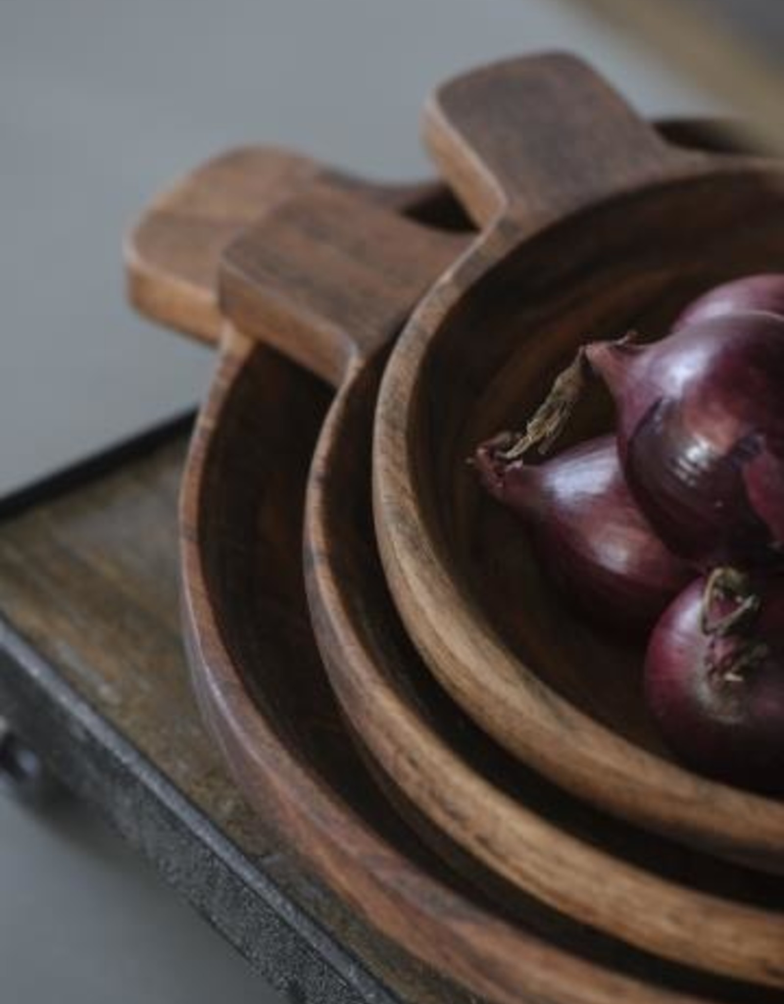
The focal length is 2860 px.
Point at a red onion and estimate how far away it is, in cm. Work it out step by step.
Position in the image: (588, 528)
Edge pixels: (500, 438), (663, 609)
Size in the image = √((663 - 500)² + (609 - 438)²) = 236 px
Real size ≈ 5.8 cm
Depth = focal length × real size / size in the image = 2860 × 5.8 / 236 = 70.3 cm
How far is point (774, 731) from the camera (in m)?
0.66
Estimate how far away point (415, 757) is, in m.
0.65
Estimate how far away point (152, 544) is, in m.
0.83
